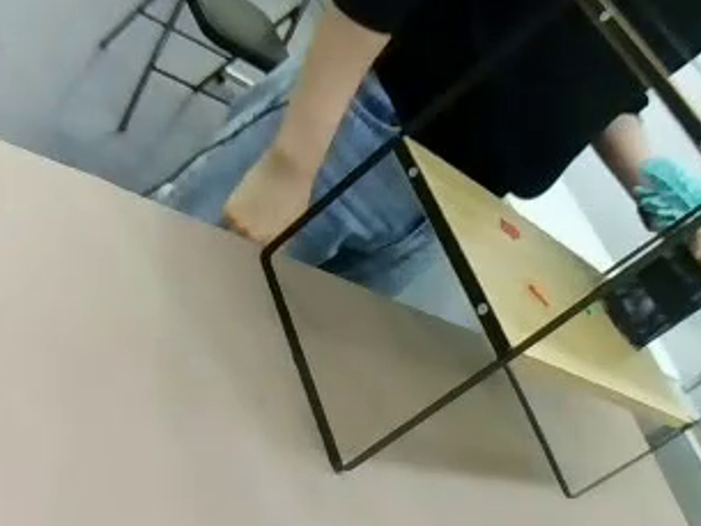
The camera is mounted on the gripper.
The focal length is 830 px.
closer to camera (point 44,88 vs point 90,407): point 90,407
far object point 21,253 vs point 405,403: point 405,403
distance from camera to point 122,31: 235.8 cm
